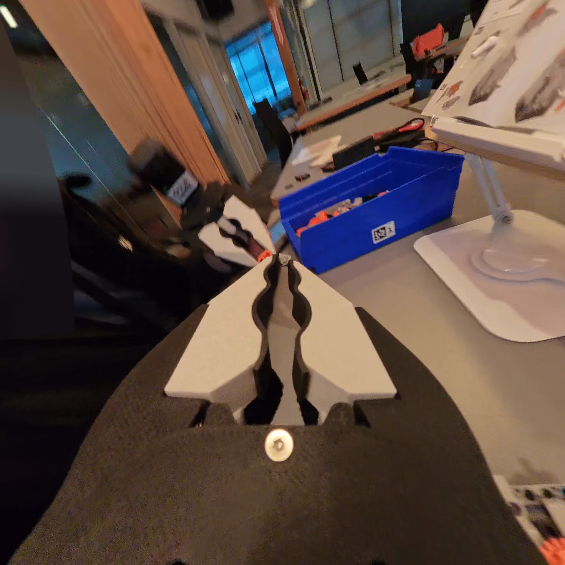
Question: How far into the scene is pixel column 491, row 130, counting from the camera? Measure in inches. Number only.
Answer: 8.3

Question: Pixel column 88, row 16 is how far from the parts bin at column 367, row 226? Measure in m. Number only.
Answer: 0.727

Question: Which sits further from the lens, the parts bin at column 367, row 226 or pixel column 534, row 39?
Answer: parts bin at column 367, row 226

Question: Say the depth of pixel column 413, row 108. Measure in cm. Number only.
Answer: 104.5

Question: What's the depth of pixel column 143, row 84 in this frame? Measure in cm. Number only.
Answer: 56.0

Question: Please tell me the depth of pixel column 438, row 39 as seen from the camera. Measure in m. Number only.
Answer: 3.930

